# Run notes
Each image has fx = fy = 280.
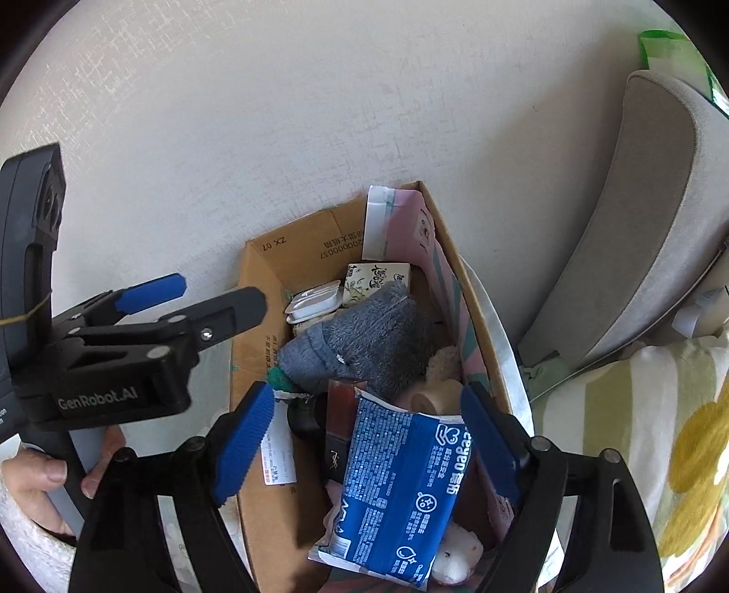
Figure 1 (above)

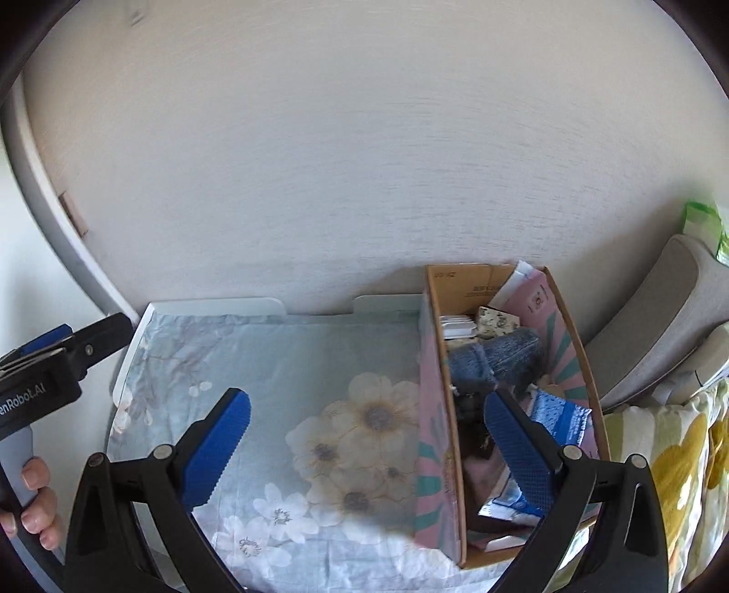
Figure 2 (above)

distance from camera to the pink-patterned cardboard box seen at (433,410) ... 9.4in.
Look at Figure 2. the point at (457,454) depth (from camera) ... 6.7in.
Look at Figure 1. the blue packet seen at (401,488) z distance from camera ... 4.3in.
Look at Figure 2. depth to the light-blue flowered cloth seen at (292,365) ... 13.1in.
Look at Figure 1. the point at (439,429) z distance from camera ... 4.4in.
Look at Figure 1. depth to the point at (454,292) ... 6.6in.
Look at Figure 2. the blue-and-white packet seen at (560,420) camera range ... 6.9in.
